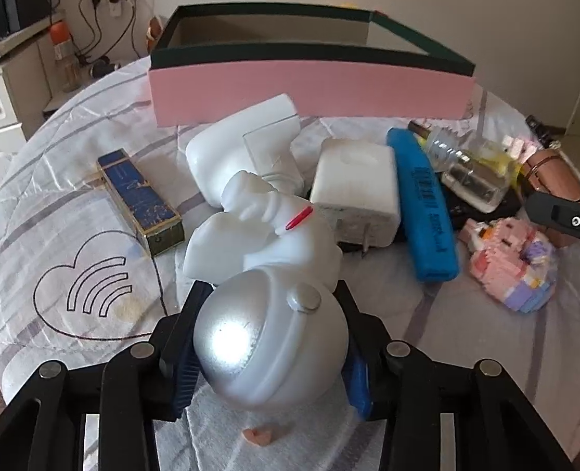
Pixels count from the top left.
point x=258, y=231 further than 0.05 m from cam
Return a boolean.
true

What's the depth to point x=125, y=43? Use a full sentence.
The camera depth at point x=125, y=43 is 1.007 m.

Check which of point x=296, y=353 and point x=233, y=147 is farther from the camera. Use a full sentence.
Measured from the camera, the farther of point x=296, y=353 and point x=233, y=147 is point x=233, y=147.

